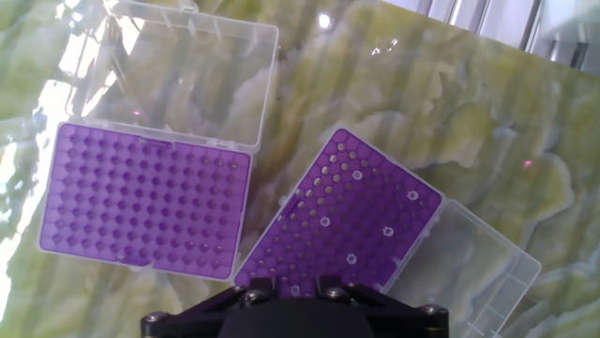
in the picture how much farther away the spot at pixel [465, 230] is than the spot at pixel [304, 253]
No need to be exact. 0.04 meters
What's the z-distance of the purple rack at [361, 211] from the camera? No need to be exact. 0.26 meters
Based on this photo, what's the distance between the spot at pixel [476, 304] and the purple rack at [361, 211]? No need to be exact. 0.12 meters
